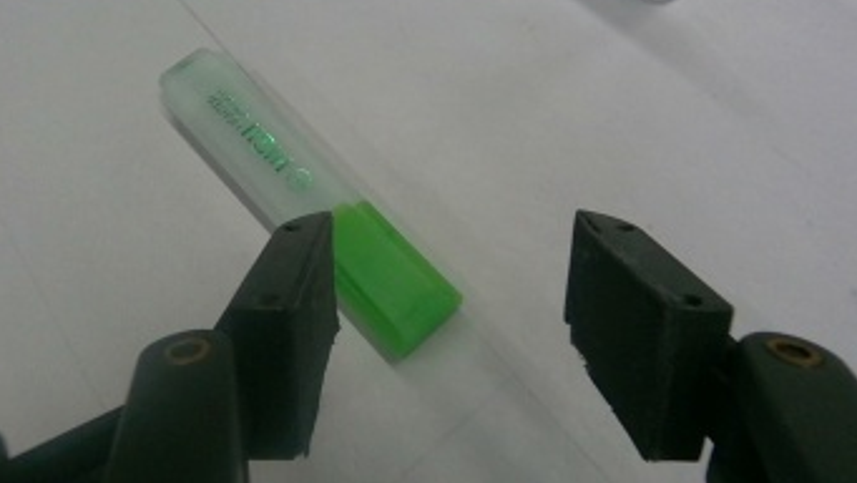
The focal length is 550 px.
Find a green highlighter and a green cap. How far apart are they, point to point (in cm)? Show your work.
Green highlighter: pixel (240, 127), depth ≈ 16.4 cm
Green cap: pixel (398, 298), depth ≈ 14.3 cm
Offset in the image plane ≈ 6.8 cm
Depth offset = 16.4 - 14.3 = 2.1 cm
Total distance = √(offset in the image plane² + depth offset²) = √(6.8² + 2.1²) = 7.1 cm
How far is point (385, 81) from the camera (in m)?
0.19
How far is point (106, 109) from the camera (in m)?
0.19
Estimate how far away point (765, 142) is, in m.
0.17
